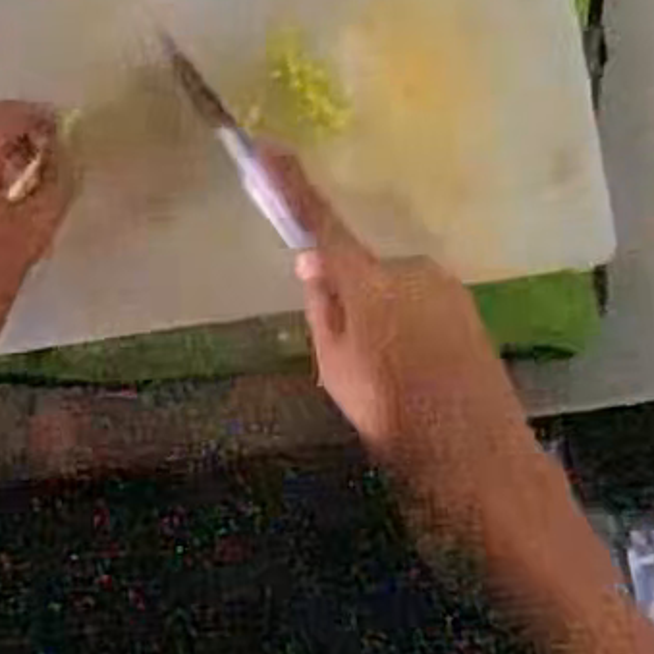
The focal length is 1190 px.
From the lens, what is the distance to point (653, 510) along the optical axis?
3.019 feet

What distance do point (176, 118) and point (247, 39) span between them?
0.177 ft

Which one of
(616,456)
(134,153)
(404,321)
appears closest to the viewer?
(404,321)

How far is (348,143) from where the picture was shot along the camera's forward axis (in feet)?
1.990

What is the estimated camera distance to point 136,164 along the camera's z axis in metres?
0.583

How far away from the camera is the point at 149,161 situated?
586 mm

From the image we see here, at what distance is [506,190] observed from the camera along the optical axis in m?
0.634

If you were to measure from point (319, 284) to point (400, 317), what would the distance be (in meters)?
0.048

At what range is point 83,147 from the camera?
56.8 centimetres

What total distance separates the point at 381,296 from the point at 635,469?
1.514 ft

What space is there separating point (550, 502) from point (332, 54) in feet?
0.807

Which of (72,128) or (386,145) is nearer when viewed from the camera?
(72,128)

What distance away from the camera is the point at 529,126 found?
638 millimetres

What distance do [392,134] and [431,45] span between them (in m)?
0.053

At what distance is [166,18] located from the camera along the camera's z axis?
0.577m

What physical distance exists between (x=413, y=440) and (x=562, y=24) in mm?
256

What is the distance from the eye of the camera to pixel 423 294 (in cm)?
52.0

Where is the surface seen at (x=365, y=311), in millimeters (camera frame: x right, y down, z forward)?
(16, -7, 520)

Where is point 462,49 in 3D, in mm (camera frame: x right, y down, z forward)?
(71, -147, 633)

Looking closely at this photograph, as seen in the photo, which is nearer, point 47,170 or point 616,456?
point 47,170

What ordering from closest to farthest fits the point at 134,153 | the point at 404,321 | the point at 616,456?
the point at 404,321 → the point at 134,153 → the point at 616,456

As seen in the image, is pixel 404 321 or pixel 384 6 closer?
pixel 404 321

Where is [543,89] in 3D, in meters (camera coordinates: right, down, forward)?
(0.113, -0.126, 0.640)
